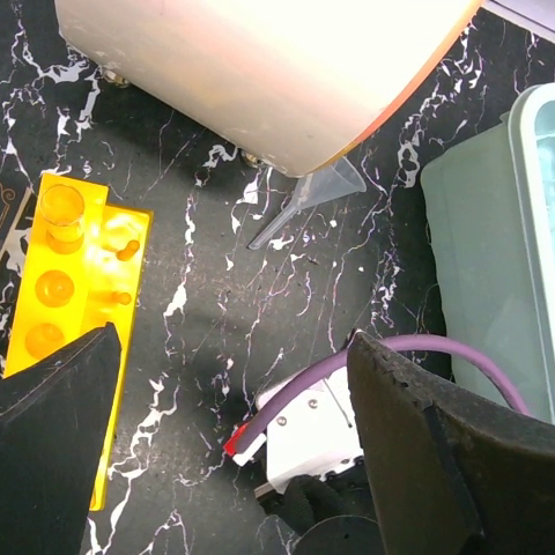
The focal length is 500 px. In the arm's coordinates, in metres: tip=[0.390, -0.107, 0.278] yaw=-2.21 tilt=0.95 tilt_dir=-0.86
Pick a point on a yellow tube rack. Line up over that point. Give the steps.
Yellow tube rack: pixel (81, 276)
Going straight down, the gripper lands at: (137, 315)
Error right in the picture ≈ -0.043 m
Error up in the picture ≈ 0.026 m
Picture right, in the arm's axes = (cos(yaw), sin(yaw)) = (cos(-2.21), sin(-2.21)) = (-0.597, -0.803)
Picture up, in the arm's axes = (-sin(yaw), cos(yaw)) = (0.803, -0.597)
Move = error right · picture right + error up · picture up = -0.043 · (-0.597, -0.803) + 0.026 · (0.803, -0.597) = (0.047, 0.019) m
Target = tip + move = (0.390, -0.107) + (0.047, 0.019) = (0.437, -0.088) m
Length of the move = √(0.047² + 0.019²) = 0.051 m
Lined up before the move (within 0.02 m)? 0.051 ≥ 0.02, so no
